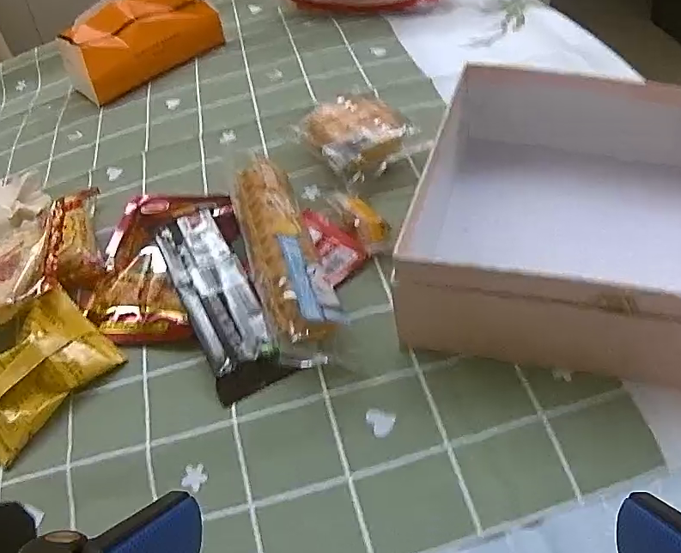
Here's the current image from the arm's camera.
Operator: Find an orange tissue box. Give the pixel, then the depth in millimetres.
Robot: (142, 41), 595 mm
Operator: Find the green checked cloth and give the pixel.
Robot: (400, 479)
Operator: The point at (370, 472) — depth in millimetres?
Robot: 297
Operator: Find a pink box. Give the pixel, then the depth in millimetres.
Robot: (572, 316), 288 mm
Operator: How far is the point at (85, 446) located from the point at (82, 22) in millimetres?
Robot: 445
